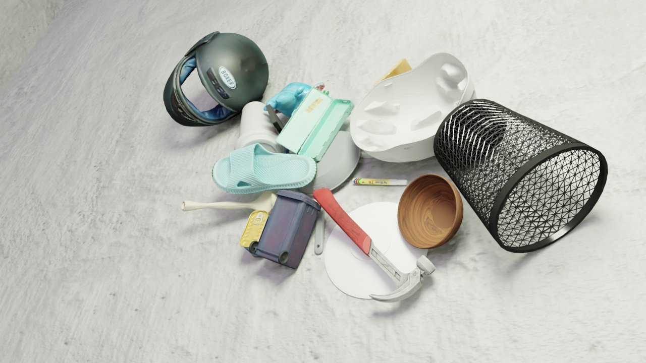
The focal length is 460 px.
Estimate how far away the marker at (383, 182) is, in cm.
107.2
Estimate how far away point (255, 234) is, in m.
1.070
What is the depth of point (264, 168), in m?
1.083
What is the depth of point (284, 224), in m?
0.987
